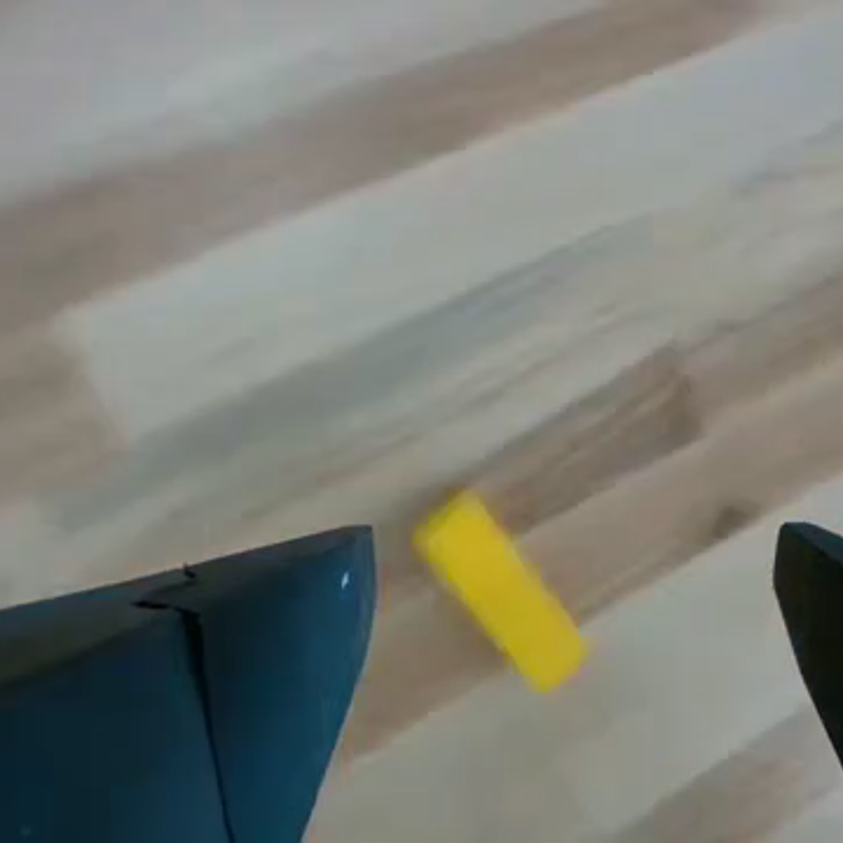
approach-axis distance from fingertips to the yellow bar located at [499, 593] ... 13.0 cm
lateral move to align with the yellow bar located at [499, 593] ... Left by 1.4 cm
